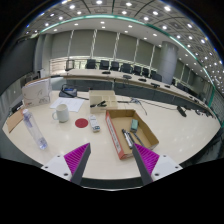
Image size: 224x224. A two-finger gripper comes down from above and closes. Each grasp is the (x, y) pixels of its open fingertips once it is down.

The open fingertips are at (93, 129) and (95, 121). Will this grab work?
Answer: No

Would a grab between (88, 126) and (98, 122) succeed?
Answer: Yes

